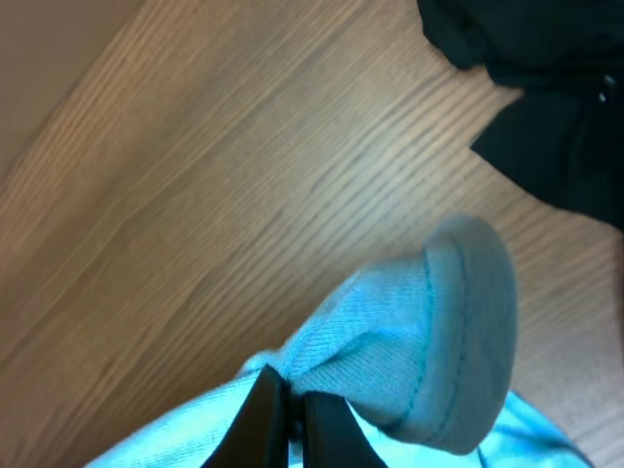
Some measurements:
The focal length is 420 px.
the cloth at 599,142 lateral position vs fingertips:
0.22 m right
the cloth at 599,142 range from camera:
0.30 m
